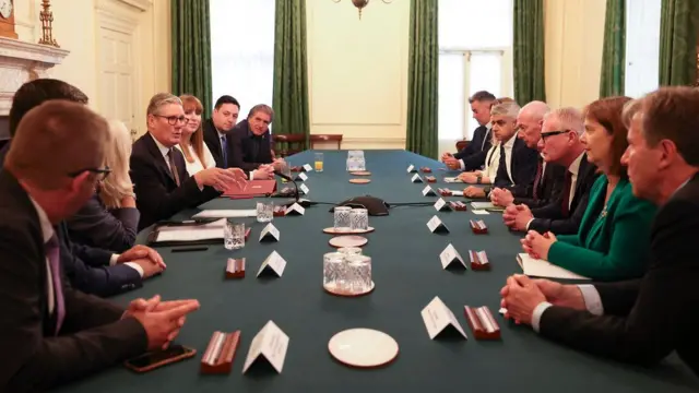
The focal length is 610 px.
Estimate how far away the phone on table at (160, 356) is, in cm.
123.4
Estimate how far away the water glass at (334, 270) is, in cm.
172.1
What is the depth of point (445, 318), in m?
1.42
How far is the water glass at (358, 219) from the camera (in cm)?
256.4
